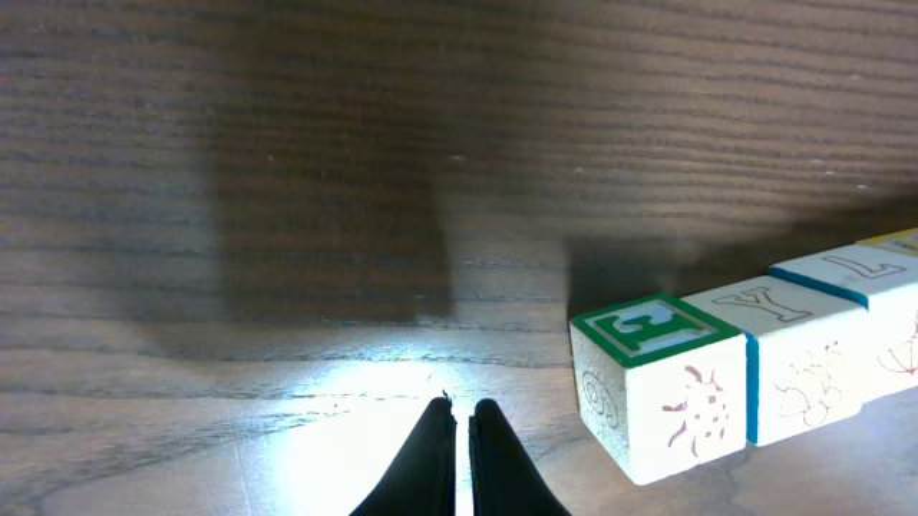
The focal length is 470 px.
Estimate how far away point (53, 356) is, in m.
0.098
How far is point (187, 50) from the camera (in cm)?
9.0
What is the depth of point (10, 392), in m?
0.098
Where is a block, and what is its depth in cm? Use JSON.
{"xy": [657, 353], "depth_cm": 9.8}
